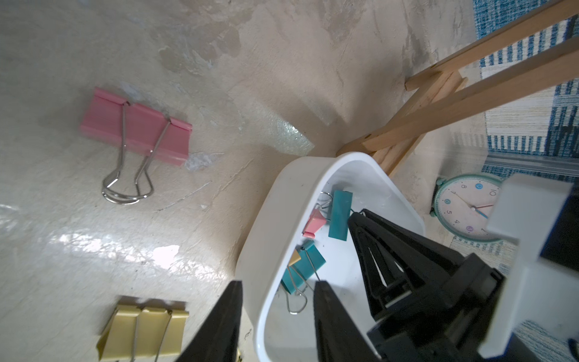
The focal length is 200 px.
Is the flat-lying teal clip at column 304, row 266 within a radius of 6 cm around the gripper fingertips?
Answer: nope
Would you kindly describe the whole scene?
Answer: A black gripper reaches into a white container that holds a few colourful binder clips. A pink clip and a yellowish clip lie outside it on a shiny, grey-brown surface. Wooden bars, a round clock-like object and blue-and-white patterned fabric appear on the right.
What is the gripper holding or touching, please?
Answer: A teal binder clip
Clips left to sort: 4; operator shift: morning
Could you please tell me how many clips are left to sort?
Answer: 4 clips
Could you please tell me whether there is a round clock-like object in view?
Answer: Yes, a round clock-like object with a green rim is visible on the right.
